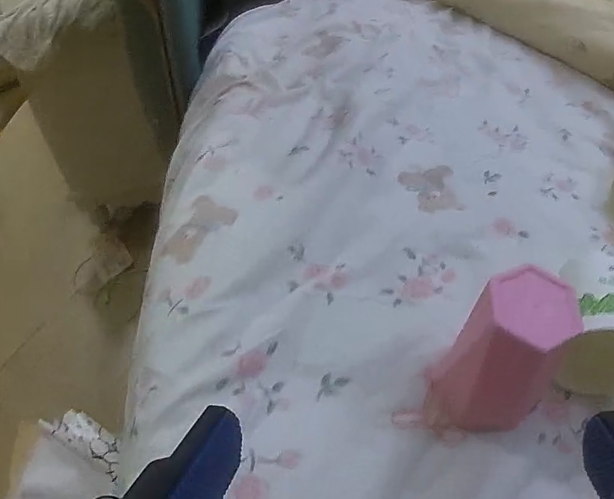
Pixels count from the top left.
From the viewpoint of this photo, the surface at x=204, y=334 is 286 mm away.
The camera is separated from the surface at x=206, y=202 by 371 mm.
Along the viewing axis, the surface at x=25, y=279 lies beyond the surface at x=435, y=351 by 744 mm.
